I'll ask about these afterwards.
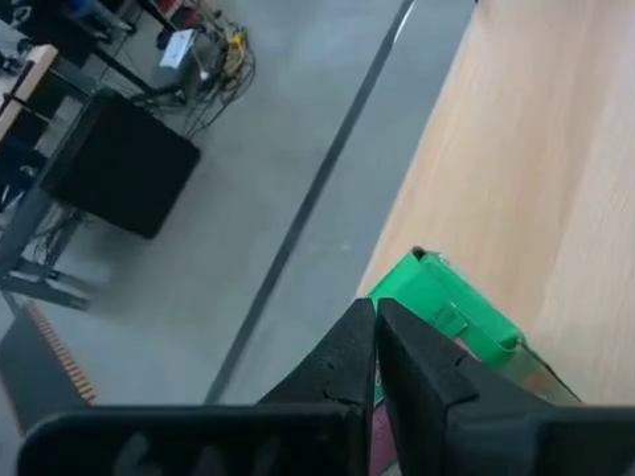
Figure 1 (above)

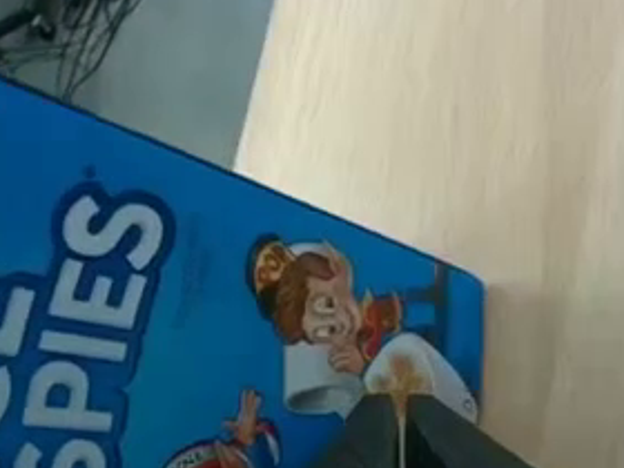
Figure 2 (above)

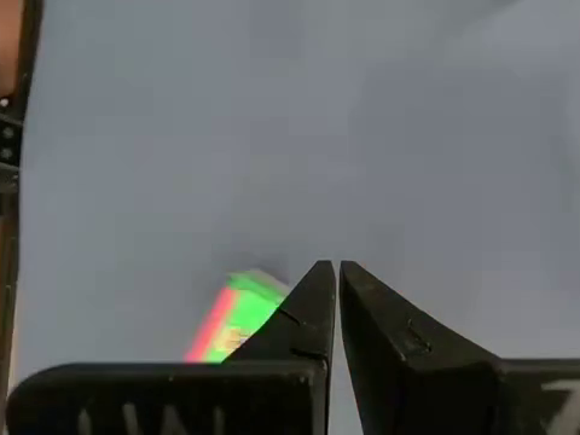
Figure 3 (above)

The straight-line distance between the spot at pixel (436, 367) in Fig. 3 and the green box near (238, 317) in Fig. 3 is 0.7ft.
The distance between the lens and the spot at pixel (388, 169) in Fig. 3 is 1.3ft.
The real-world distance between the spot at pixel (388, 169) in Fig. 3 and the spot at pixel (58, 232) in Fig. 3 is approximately 1.1ft.
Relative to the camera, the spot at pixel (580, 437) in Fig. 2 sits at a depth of 0.4ft.
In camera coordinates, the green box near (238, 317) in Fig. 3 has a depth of 0.8ft.
